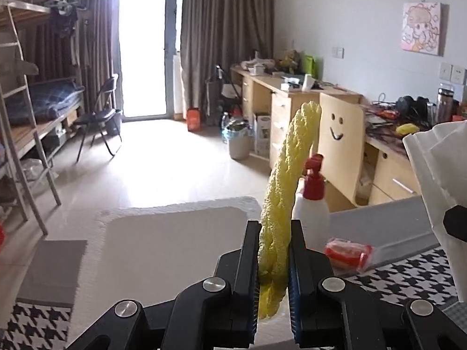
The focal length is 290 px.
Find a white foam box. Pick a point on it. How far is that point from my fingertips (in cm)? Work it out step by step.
Where the fingertips would meet: pixel (271, 229), depth ≈ 13.1 cm
White foam box: pixel (260, 131), depth ≈ 262.3 cm
Ahead = object depth - fingertip depth = 262.3 - 13.1 = 249.2 cm
Right of the fingertips ≈ -10.1 cm
Down from the fingertips ≈ -24.6 cm
Straight-line distance = √(ahead² + right² + down²) = √(249.2² + (-10.1)² + (-24.6)²) = 250.6 cm
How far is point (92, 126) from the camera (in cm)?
288.0
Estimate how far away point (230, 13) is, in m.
3.368
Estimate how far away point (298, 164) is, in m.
0.124
